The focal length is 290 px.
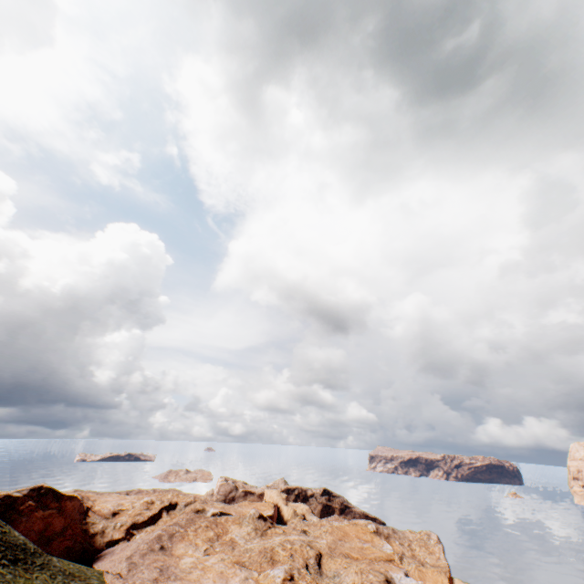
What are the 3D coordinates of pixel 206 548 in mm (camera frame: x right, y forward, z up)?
(-12281, 42031, -36974)

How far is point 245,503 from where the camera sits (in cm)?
7331

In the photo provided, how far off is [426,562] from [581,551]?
2522 inches

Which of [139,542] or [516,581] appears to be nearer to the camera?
[139,542]

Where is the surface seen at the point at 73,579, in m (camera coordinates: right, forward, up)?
(-21.16, 28.27, -27.87)

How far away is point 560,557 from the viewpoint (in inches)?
2933

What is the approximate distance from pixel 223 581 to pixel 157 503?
4028 cm

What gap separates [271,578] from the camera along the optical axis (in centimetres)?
3178

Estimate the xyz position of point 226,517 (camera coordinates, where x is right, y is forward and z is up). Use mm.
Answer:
(-12087, 54094, -41838)

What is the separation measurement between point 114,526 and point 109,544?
473 cm

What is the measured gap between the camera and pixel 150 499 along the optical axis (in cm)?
6278

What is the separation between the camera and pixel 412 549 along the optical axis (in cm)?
5812

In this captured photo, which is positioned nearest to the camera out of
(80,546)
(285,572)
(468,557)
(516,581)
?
(285,572)

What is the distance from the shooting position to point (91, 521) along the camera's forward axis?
50.6 metres

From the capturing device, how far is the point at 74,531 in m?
42.0

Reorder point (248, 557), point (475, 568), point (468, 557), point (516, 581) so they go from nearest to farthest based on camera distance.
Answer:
point (248, 557)
point (516, 581)
point (475, 568)
point (468, 557)

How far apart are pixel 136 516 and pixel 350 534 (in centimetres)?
3951

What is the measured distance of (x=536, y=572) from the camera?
65.5 m

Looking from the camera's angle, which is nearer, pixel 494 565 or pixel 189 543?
pixel 189 543

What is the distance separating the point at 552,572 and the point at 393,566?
60.7 metres

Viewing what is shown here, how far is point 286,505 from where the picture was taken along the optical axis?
77125mm

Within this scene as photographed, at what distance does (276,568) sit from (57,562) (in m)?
22.5

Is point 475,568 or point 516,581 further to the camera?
point 475,568
